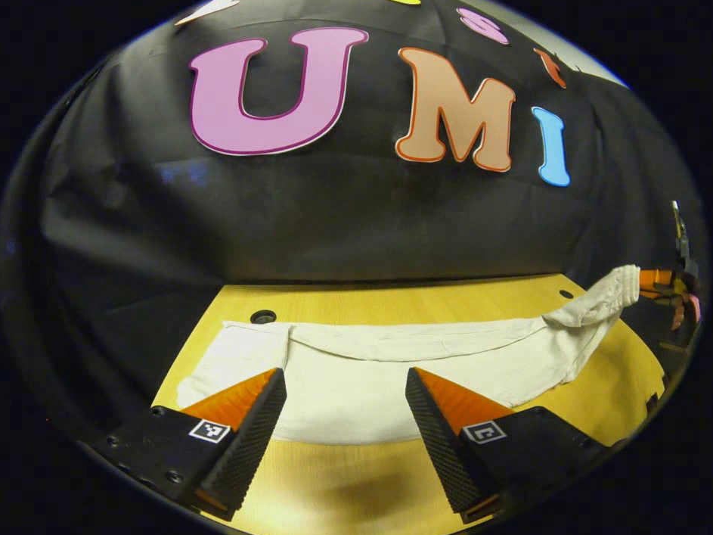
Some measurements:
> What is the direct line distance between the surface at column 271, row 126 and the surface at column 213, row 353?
44.7 centimetres
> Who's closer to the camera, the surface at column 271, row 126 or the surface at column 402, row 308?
The surface at column 271, row 126
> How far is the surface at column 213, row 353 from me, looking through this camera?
34.7 centimetres
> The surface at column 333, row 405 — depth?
27.9 centimetres
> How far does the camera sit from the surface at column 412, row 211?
46.1 centimetres
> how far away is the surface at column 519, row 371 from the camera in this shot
31.2 centimetres
